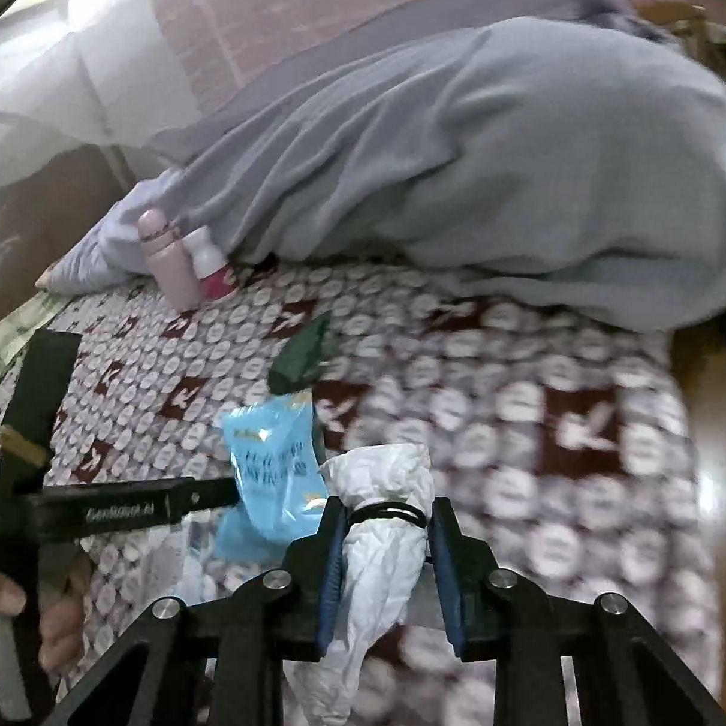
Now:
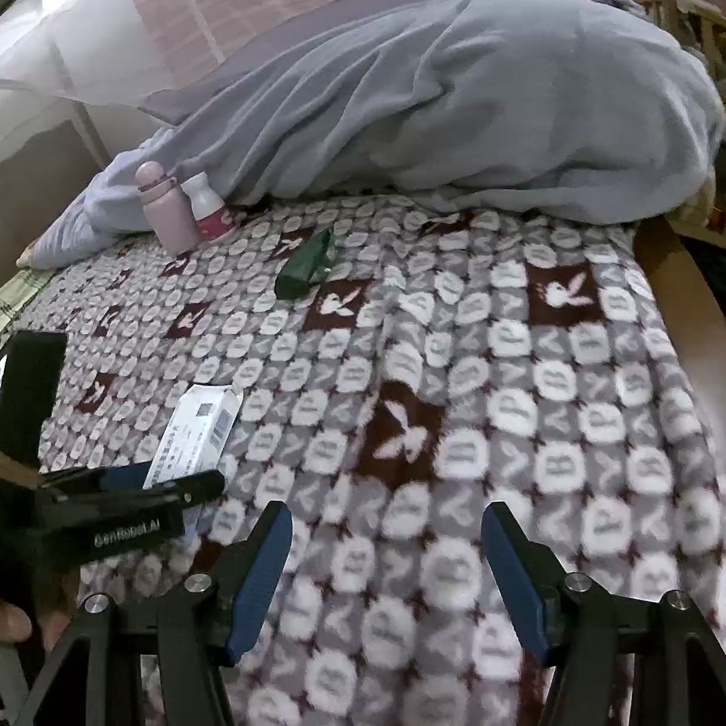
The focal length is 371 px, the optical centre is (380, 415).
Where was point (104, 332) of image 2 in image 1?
[104, 390]
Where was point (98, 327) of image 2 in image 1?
[100, 382]
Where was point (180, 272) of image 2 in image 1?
[180, 335]
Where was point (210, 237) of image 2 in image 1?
[213, 297]
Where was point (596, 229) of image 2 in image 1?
[628, 334]
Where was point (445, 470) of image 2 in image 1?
[413, 658]
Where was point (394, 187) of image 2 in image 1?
[405, 258]
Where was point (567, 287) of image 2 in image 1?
[586, 421]
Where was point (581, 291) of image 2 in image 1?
[603, 430]
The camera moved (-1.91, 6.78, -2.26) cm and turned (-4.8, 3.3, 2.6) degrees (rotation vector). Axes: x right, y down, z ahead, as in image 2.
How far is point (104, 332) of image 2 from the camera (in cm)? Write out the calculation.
Match in image 1: (104, 390)
Lens distortion: too large to triangulate
Depth ≈ 41.2 cm
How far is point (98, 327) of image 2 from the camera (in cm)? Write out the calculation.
Match in image 1: (100, 382)
Lens distortion: too large to triangulate
Depth ≈ 42.9 cm
